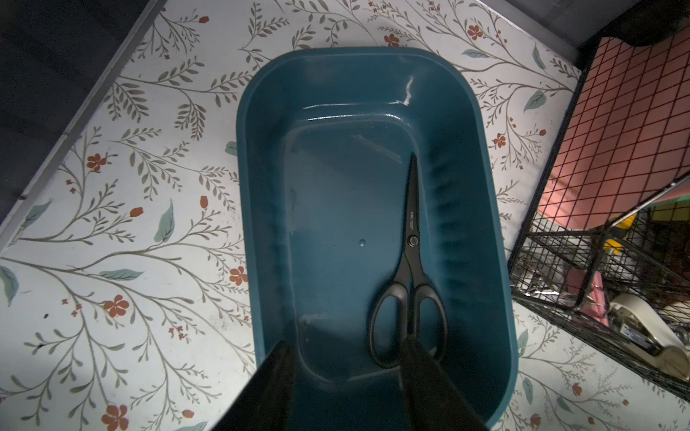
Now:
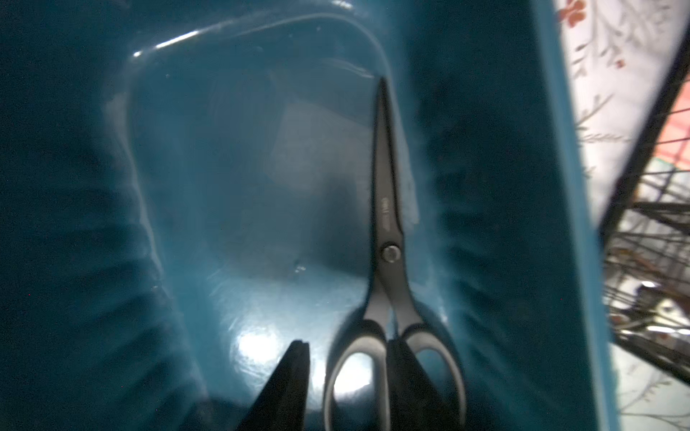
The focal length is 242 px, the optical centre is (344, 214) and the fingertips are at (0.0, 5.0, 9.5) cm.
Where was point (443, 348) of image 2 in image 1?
[436, 297]
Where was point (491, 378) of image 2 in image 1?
[460, 310]
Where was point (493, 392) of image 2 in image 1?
[461, 318]
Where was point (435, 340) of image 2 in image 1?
[432, 292]
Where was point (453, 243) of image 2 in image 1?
[444, 240]
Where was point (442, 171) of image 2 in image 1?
[440, 202]
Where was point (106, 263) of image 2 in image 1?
[268, 222]
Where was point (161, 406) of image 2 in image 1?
[279, 311]
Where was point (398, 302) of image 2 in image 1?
[414, 270]
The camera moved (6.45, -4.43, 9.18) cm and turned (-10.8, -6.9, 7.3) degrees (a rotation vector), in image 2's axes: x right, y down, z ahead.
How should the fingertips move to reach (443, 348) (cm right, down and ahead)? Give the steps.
Match in image 1: (436, 297)
Lens distortion: small
With the camera's turn undone = (436, 297) rotated by (10.8, 6.9, -7.3) degrees = (474, 238)
Shift in y = 238 - 348 = -110 px
Pixels from centre = 238 - 214 = 24 px
Depth = (focal length × move down - pixels from centre × move ahead) / shift = (242 × (-4.43) - 24 × 9.18) / (-110) = (-1072.06 - 220.32) / (-110) = -1292.38 / (-110) = 11.7 cm
Right of the camera ≈ 4.8 cm
Down from the camera ≈ 6.1 cm
Offset = (right, down, depth) - fingertips = (4.8, 6.1, 11.7) - (0.0, 5.0, 9.5) = (4.8, 1.1, 2.2) cm
If I closed now, would that point be between the fingertips? no
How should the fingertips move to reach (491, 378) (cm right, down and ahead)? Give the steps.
Match in image 1: (460, 310)
Lens distortion: small
With the camera's turn undone = (460, 310) rotated by (10.8, 6.9, -7.3) degrees = (500, 248)
Shift in y = 248 - 378 = -130 px
Pixels from centre = 248 - 214 = 34 px
Depth = (focal length × move down - pixels from centre × move ahead) / shift = (242 × (-4.43) - 34 × 9.18) / (-130) = (-1072.06 - 312.12) / (-130) = -1384.18 / (-130) = 10.6 cm
Right of the camera ≈ 6.4 cm
Down from the camera ≈ 6.7 cm
Offset = (right, down, depth) - fingertips = (6.4, 6.7, 10.6) - (0.0, 5.0, 9.5) = (6.4, 1.7, 1.1) cm
If I closed now, would that point be between the fingertips? no
